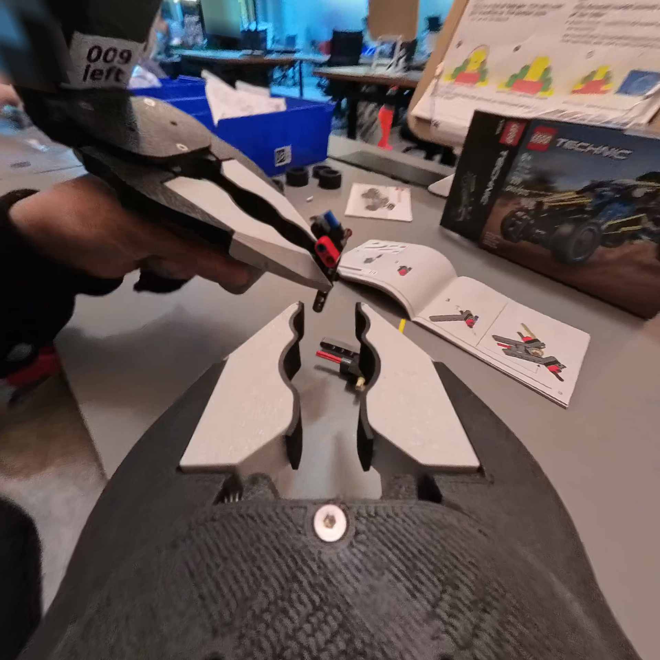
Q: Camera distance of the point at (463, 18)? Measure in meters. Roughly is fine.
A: 0.40 m
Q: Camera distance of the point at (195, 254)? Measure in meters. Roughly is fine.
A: 0.16 m
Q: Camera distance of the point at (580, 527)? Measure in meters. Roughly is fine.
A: 0.16 m
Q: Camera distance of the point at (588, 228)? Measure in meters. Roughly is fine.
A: 0.28 m
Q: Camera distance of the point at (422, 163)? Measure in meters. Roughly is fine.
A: 0.65 m
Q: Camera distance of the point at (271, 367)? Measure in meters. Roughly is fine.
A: 0.09 m
